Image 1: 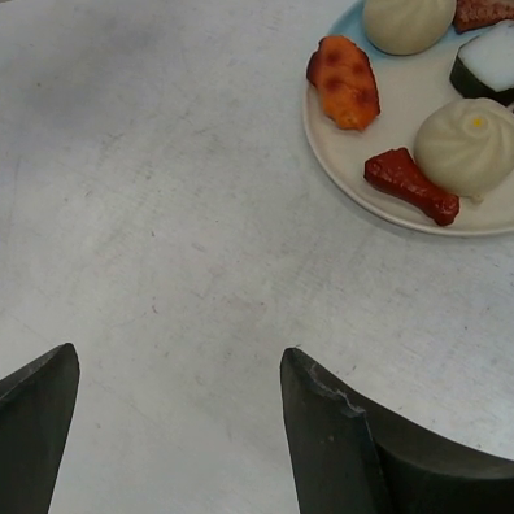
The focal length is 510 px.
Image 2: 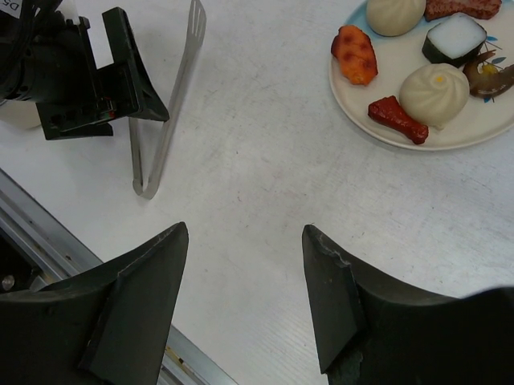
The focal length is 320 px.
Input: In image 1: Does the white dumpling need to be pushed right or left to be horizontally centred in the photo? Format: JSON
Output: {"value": "left"}
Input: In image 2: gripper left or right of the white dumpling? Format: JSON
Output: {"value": "left"}
